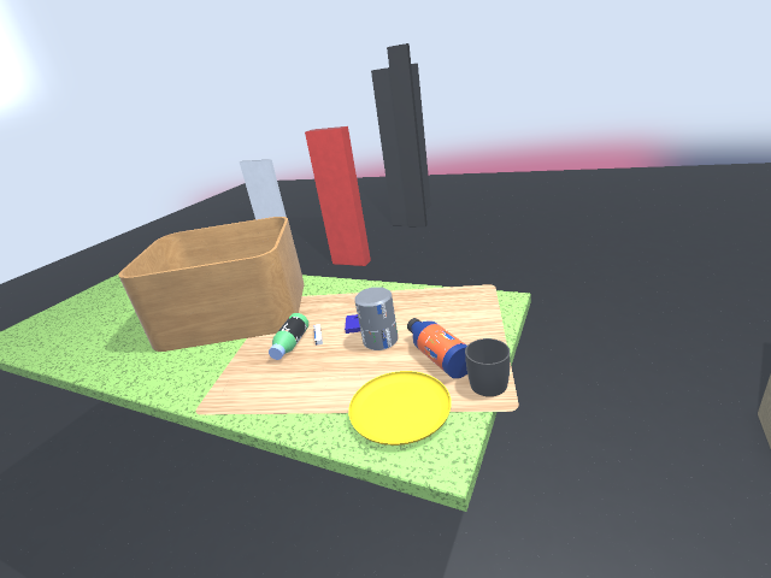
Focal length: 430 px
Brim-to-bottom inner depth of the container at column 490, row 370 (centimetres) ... 7 centimeters
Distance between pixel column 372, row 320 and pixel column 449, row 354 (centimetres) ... 17 centimeters
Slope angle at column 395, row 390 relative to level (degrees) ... 0 degrees
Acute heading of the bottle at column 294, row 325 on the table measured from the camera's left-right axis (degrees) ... 77 degrees
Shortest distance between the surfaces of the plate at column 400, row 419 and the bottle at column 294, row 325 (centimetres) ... 20 centimeters
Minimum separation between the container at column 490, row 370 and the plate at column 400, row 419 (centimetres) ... 4 centimeters
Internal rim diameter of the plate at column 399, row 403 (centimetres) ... 16 centimeters
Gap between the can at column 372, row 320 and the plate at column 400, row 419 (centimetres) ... 9 centimeters
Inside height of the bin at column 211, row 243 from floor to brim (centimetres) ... 18 centimeters
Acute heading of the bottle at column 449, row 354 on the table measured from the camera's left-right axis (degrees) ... 62 degrees
